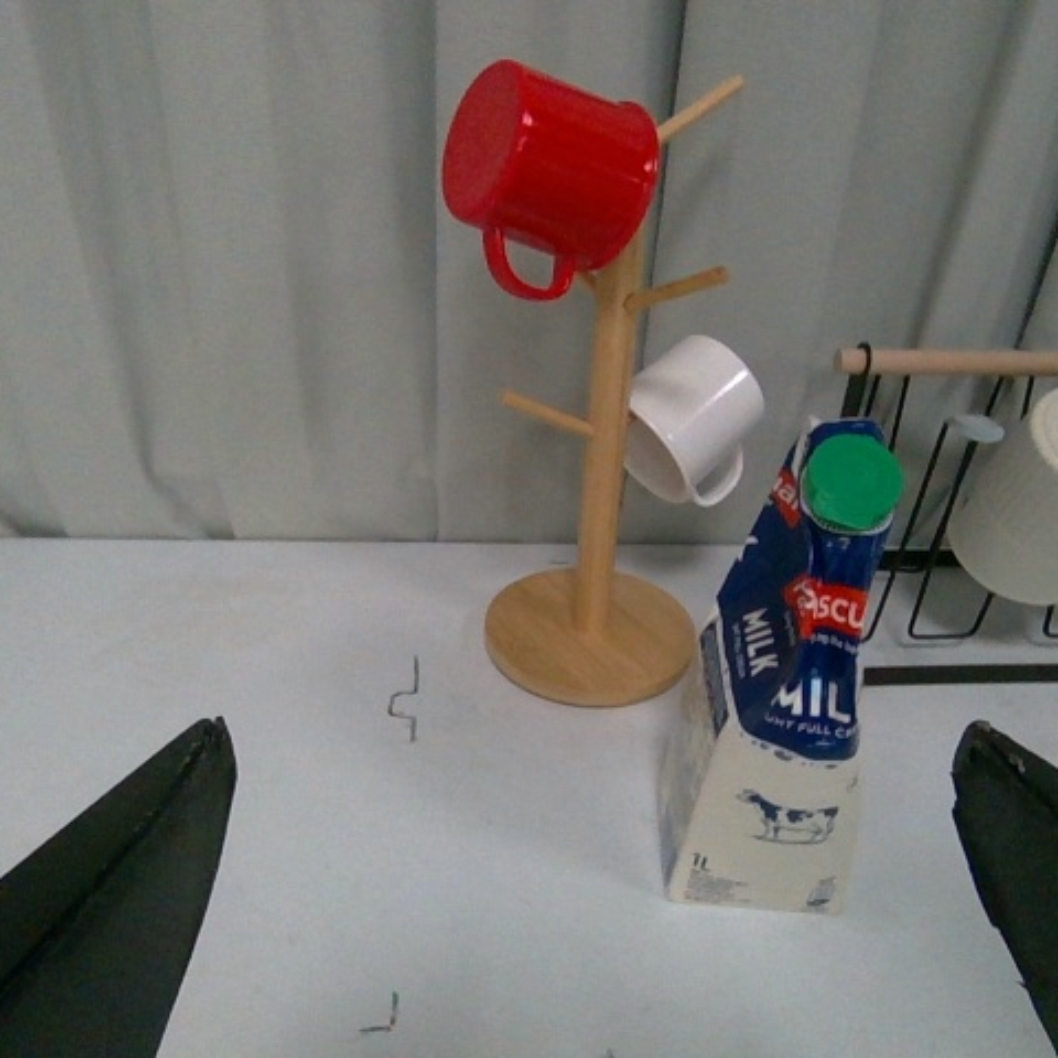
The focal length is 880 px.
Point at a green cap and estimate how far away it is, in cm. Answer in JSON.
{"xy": [851, 483], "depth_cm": 27.8}
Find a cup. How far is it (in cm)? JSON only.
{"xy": [547, 164], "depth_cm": 34.5}
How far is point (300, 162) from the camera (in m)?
0.46
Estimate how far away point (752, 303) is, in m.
0.51
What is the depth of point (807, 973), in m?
0.35
